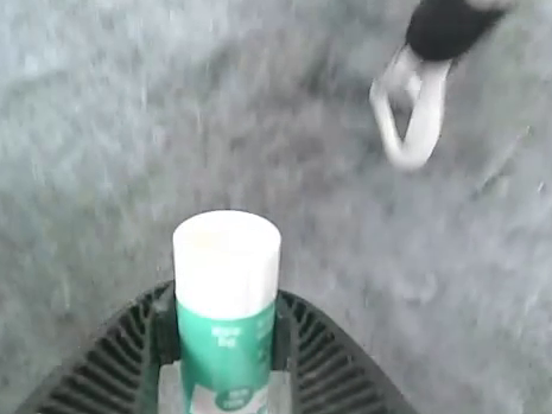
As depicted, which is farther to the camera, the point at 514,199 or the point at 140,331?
the point at 514,199

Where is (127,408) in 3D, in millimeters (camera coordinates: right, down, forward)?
(-25, 34, 89)

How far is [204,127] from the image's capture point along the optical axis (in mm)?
226

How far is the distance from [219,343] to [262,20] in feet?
0.537

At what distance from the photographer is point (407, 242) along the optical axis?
8.63 inches

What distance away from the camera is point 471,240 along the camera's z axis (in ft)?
0.723

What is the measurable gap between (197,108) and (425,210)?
0.342 feet

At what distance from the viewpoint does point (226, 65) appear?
231 mm

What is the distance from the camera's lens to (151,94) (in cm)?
22.8

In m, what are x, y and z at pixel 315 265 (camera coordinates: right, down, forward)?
(0.016, 0.023, 0.216)

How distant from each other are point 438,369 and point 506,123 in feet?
0.348

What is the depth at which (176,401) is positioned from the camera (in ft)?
0.668

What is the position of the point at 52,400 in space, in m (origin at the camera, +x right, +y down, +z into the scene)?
(-0.037, 0.032, 0.088)

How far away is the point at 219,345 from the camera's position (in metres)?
0.116

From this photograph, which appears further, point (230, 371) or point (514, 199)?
point (514, 199)

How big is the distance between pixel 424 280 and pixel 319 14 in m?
0.123

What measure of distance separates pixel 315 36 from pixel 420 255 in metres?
0.104

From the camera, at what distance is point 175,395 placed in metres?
0.204

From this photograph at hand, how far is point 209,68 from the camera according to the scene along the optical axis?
23.1cm

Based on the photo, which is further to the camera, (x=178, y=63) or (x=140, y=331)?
(x=178, y=63)
